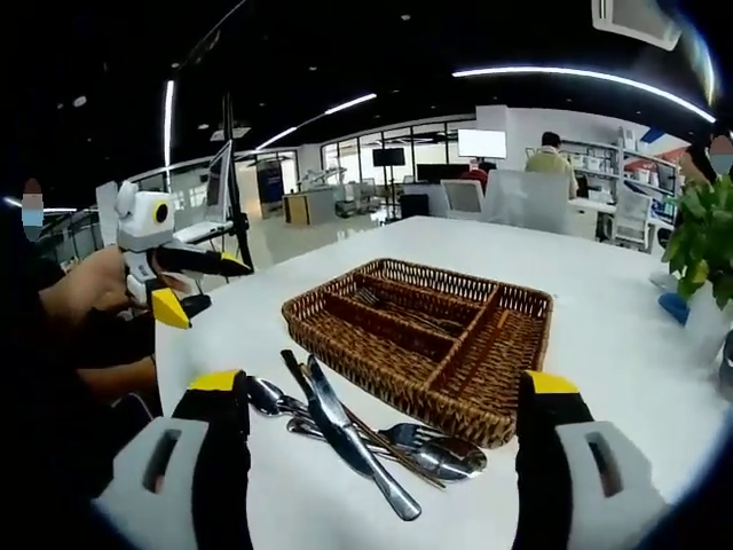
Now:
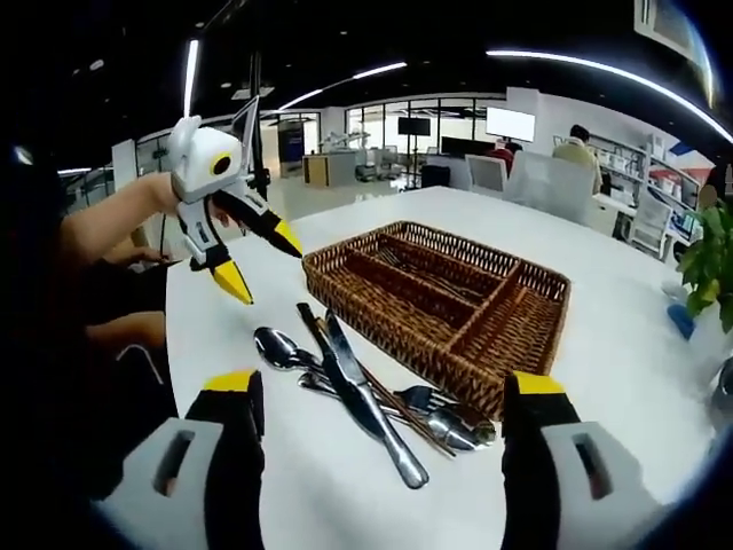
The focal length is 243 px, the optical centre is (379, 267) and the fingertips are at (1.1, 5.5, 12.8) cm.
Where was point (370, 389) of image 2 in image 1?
[356, 429]
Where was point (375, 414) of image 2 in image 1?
[362, 453]
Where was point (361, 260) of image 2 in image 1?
[339, 303]
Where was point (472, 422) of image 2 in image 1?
[461, 452]
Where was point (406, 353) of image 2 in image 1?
[388, 392]
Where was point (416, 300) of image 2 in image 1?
[396, 338]
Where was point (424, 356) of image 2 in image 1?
[405, 395]
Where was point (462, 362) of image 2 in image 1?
[442, 398]
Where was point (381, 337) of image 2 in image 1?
[363, 378]
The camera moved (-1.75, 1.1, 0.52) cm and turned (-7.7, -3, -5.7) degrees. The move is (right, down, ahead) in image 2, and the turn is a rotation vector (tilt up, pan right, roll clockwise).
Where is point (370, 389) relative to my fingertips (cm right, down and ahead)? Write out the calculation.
Same point in image 1: (356, 429)
Lens distortion: too large to triangulate
Depth: about 21.5 cm
Right of the camera: about -0.8 cm
Down from the camera: about 11.8 cm
Offset = (right, down, depth) - fingertips = (-0.8, 11.8, 21.5) - (1.1, 5.5, 12.8) = (-1.9, 6.3, 8.7) cm
Between the fingers? no
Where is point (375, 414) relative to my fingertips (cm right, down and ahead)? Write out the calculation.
Same point in image 1: (362, 453)
Lens distortion: too large to triangulate
Depth: about 18.8 cm
Right of the camera: about -0.4 cm
Down from the camera: about 13.1 cm
Offset = (right, down, depth) - fingertips = (-0.4, 13.1, 18.8) - (1.1, 5.5, 12.8) = (-1.5, 7.6, 6.0) cm
Between the fingers? no
